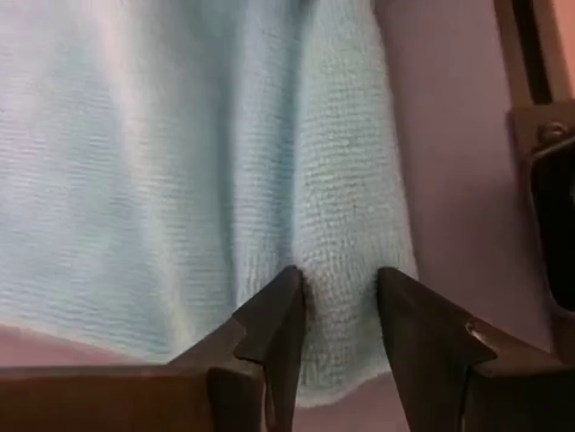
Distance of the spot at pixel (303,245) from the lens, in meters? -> Approximately 0.105 meters.
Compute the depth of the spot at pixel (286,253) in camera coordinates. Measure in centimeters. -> It's about 10.9 centimeters away.
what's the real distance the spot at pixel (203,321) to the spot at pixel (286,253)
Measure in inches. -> About 1.2 inches.
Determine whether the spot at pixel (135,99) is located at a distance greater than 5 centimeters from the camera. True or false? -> true
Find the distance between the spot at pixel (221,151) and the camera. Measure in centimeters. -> Close to 12.0 centimeters.
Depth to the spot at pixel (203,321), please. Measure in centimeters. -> Approximately 11.1 centimeters.
